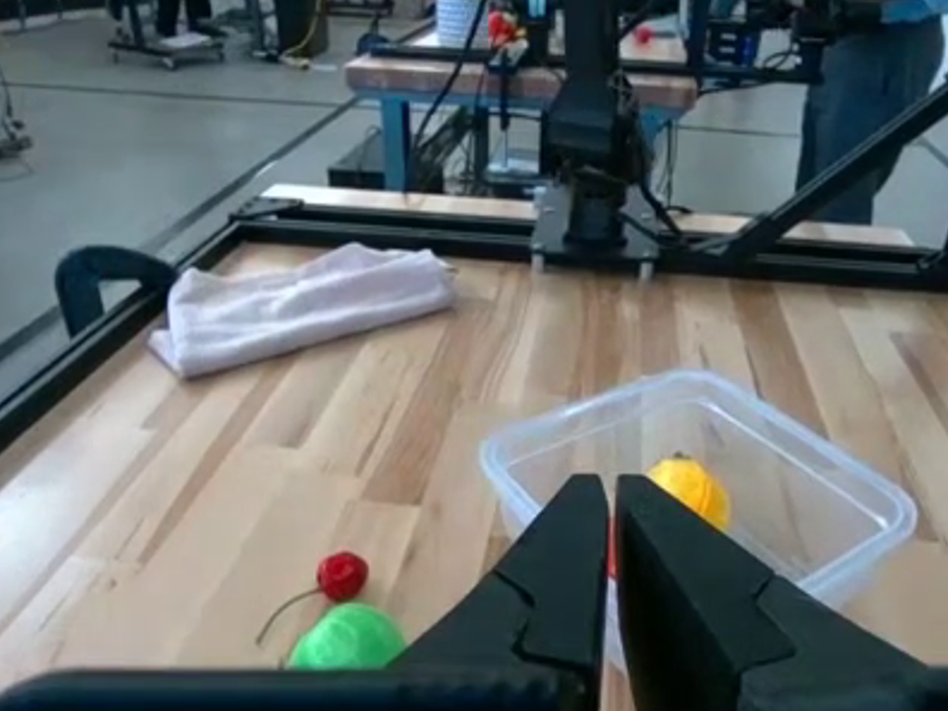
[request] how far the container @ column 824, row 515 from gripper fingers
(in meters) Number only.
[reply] 0.345
